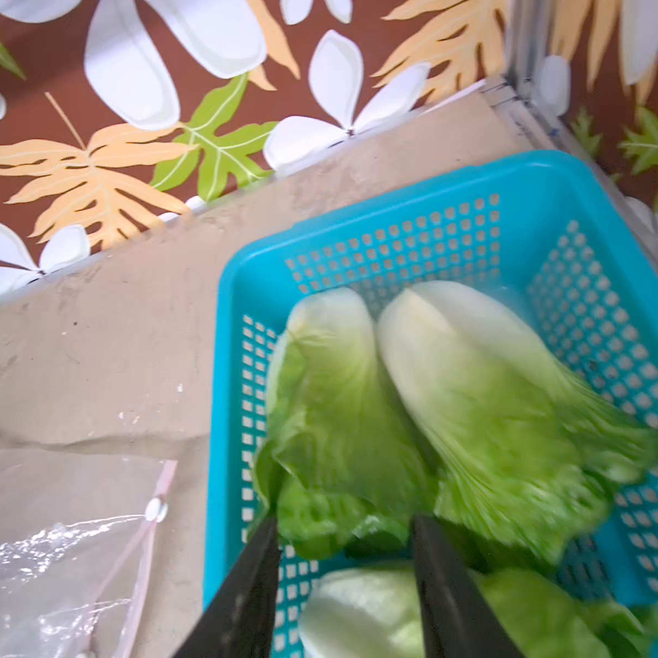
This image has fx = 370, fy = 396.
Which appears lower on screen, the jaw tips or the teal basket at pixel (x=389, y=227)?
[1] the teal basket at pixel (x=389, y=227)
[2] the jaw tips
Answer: [2]
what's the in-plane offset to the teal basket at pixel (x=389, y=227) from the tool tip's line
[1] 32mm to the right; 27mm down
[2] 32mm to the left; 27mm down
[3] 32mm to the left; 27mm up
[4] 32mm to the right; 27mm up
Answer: [4]
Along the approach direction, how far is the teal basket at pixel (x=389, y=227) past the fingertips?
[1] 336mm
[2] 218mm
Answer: [2]
